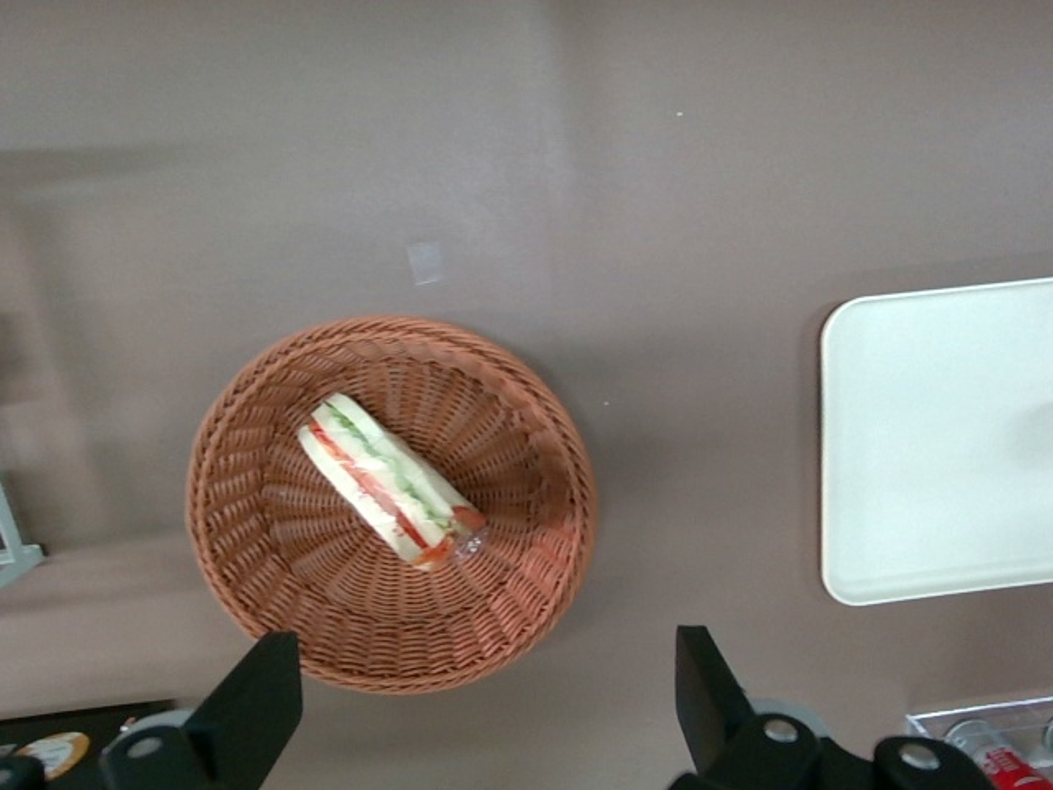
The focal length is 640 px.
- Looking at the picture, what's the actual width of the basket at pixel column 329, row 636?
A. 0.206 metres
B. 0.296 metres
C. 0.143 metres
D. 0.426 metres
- B
